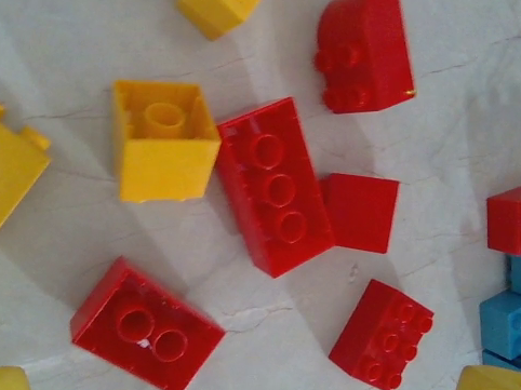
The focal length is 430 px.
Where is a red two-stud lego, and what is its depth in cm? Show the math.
Position in the image: (129, 323)
Edge pixels: (91, 295), (197, 370)
Size in pixels = √((197 − 91)² + (370 − 295)²) = 130 px
Physical size ≈ 4.9 cm
Depth = focal length × physical size / size in pixels = 430 × 4.9 / 130 = 16.2 cm
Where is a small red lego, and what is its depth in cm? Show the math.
Position in the image: (361, 58)
Edge pixels: (317, 52), (404, 37)
Size in pixels = √((404 − 317)² + (52 − 37)²) = 88 px
Physical size ≈ 3.4 cm
Depth = focal length × physical size / size in pixels = 430 × 3.4 / 88 = 16.6 cm
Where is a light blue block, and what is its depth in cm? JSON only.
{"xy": [518, 323], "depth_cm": 24.3}
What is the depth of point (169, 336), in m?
0.162
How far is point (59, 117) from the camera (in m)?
0.149
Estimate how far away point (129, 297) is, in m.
0.154
